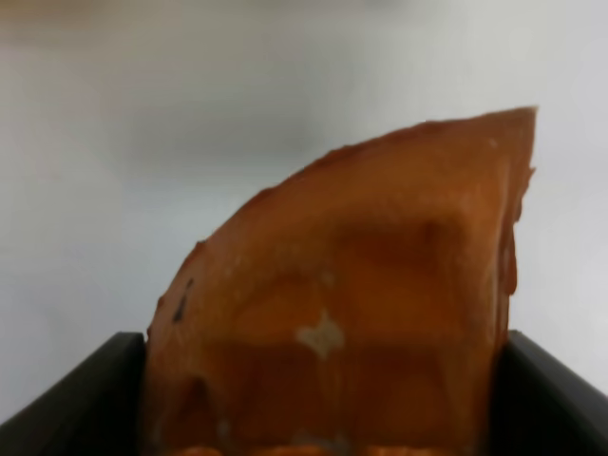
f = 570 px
Question: Going by depth from the camera, is the surface at (488, 44) the nearer one relative to the surface at (139, 231)? (yes/no)
Answer: Yes.

Question: How far is the surface at (488, 44) located from the surface at (185, 68)? Round it.
Answer: Roughly 5 inches.

Question: Quick one: depth of the surface at (211, 111)? Round it.
Answer: Roughly 9 inches.

Question: Range to the surface at (320, 142)? Round it.
Answer: Roughly 9 inches.

Question: distance from camera to the surface at (187, 146)? Round it.
Answer: Roughly 10 inches.

Question: what is distance of the surface at (185, 68) to the camera
Round it.
Answer: Roughly 9 inches.

Question: What distance separates the surface at (545, 349) from the camera? Round it.
Answer: Roughly 9 inches.

